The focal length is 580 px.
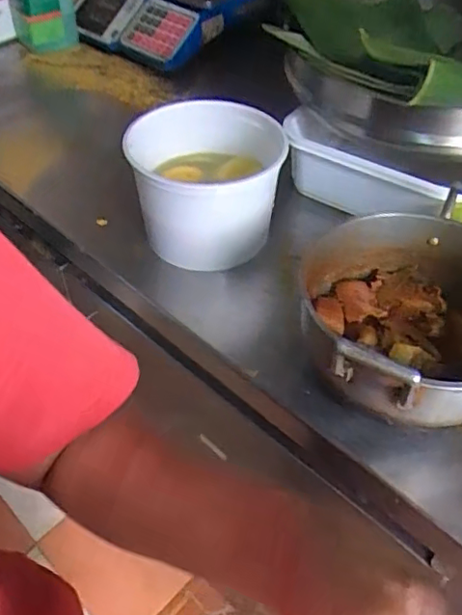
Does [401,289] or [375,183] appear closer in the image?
[401,289]

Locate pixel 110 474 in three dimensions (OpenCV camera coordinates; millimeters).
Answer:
(-66, 91, 320)

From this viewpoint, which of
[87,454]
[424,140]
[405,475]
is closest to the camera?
[87,454]

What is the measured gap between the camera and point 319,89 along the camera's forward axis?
23.31 inches

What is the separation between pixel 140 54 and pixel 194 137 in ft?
1.152

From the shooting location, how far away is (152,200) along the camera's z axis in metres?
0.555

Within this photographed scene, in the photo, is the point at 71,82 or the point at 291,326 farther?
the point at 71,82

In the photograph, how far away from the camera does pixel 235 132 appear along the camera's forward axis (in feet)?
2.048

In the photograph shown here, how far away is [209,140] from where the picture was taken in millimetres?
638

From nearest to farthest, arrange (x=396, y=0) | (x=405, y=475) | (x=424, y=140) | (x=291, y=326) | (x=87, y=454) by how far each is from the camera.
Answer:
(x=87, y=454) → (x=405, y=475) → (x=291, y=326) → (x=424, y=140) → (x=396, y=0)

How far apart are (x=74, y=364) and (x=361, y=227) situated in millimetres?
338

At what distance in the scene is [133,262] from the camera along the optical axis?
24.61 inches

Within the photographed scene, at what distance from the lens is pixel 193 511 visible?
285 mm

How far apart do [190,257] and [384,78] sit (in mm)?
252

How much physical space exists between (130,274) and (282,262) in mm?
162

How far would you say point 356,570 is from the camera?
0.207 m

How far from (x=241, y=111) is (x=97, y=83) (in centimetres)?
37.1

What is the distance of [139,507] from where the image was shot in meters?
0.307

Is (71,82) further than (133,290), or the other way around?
(71,82)

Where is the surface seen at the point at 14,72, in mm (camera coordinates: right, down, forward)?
(-351, -381, 926)

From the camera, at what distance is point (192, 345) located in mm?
572

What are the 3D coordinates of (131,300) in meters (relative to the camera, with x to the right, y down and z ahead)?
(-0.102, -0.008, 0.597)

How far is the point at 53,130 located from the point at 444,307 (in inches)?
24.82
